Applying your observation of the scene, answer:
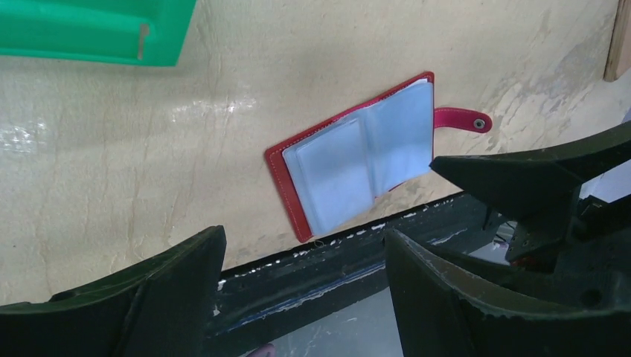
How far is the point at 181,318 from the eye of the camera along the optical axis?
10.0 centimetres

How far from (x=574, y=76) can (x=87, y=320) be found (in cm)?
53.3

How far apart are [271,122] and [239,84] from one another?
1.37 inches

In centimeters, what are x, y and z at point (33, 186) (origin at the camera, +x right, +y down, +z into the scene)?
(-15.2, 0.3, 16.7)

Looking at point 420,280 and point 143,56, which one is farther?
point 143,56

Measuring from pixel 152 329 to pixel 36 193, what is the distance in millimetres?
143

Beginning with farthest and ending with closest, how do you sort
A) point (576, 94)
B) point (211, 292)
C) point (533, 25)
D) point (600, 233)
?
1. point (576, 94)
2. point (533, 25)
3. point (600, 233)
4. point (211, 292)

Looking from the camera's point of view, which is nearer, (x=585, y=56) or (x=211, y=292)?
(x=211, y=292)

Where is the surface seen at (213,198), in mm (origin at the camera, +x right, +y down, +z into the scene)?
(-76, 12, 226)

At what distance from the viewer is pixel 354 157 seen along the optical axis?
26.5 cm

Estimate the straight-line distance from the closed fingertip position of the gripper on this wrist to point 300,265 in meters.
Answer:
0.168

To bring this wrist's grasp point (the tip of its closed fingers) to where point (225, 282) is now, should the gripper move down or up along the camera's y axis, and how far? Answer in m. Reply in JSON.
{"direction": "down", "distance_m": 0.061}

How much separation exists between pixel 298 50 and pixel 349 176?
4.38 inches

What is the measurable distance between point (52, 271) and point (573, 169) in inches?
12.65

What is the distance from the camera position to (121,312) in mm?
69

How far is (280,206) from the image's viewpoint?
26.1cm

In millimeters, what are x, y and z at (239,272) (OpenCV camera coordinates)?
(-70, 78, 273)

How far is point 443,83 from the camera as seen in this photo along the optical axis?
11.39 inches

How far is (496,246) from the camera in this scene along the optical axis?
1.749ft

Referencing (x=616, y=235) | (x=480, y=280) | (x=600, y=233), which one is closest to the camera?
(x=480, y=280)

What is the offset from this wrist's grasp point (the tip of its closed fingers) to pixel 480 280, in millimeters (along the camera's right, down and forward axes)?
(53, 3, -60)

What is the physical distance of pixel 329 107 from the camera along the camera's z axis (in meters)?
0.239

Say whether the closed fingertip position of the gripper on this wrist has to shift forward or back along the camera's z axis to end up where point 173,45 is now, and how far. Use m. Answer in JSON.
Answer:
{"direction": "back", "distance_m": 0.018}

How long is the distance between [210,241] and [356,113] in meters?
0.161

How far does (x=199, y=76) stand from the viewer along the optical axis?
0.598 ft

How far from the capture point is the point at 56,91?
15.3 cm
